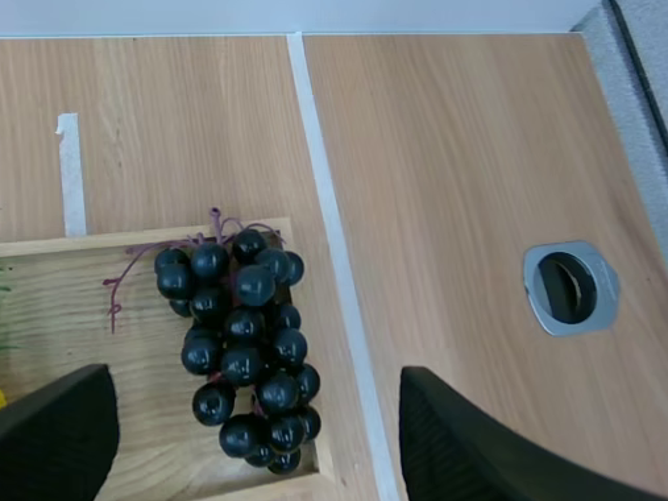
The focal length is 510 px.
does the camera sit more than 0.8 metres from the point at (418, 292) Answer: Nope.
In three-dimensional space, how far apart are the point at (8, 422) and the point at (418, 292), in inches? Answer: 11.7 inches.
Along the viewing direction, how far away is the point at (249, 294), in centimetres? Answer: 25.9 centimetres.
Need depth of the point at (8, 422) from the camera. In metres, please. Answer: 0.080 metres.
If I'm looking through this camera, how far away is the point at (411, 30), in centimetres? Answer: 41.5 centimetres.
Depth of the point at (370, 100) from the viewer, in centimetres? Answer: 38.9 centimetres.
